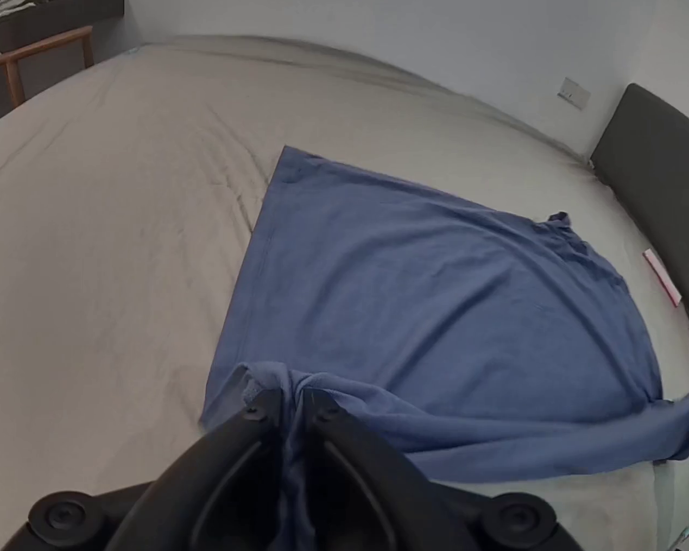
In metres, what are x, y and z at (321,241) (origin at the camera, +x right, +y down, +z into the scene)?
(-0.024, -0.036, 0.322)

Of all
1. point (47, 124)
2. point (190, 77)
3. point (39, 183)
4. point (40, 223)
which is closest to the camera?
point (40, 223)

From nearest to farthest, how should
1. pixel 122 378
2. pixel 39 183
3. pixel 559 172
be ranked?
1. pixel 122 378
2. pixel 39 183
3. pixel 559 172

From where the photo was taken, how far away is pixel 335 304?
27.6cm

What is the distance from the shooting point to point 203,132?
0.40 meters

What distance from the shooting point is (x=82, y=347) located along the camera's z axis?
0.579 ft

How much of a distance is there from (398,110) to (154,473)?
31.27 inches

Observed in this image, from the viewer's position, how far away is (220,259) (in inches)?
10.58

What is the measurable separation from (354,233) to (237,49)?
88.3 cm

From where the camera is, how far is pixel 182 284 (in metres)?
0.24

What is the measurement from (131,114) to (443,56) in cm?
113.5

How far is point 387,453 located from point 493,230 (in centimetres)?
44.3

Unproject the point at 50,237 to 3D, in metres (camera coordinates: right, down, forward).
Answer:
(-0.304, -0.037, 0.219)

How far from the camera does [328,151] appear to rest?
0.45 m

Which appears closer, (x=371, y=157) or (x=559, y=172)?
(x=371, y=157)

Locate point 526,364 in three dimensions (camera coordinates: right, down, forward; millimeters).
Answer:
(201, 97, 296)

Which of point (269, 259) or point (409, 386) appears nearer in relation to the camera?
point (409, 386)

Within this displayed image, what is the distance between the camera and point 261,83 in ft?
1.97

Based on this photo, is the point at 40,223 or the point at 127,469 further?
the point at 40,223

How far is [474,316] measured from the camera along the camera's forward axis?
31.8 centimetres

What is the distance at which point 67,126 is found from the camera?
33.9 centimetres

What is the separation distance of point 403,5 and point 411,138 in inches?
30.27

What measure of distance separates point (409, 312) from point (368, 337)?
5.4 centimetres
